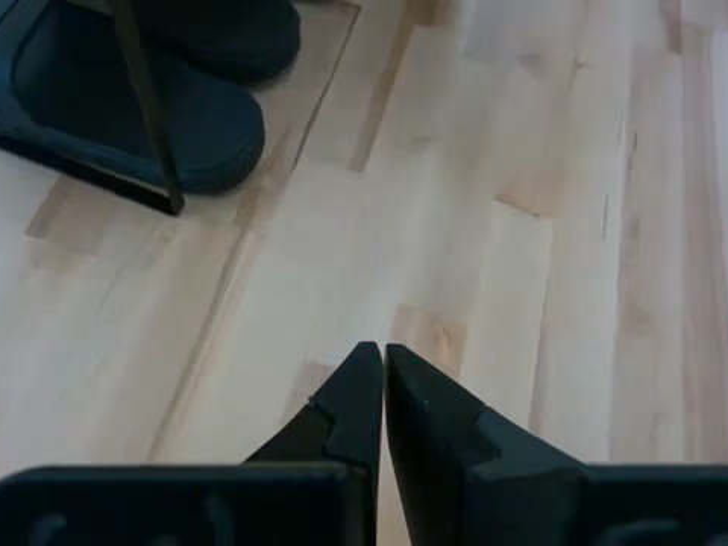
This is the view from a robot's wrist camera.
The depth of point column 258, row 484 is 3.4 centimeters.
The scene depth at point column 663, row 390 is 36.3 centimeters.
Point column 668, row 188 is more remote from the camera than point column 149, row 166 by 15.0 centimeters.
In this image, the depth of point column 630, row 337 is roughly 37.5 centimeters.
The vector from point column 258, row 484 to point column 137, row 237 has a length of 32.2 centimeters.
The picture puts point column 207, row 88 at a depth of 33.3 centimeters.
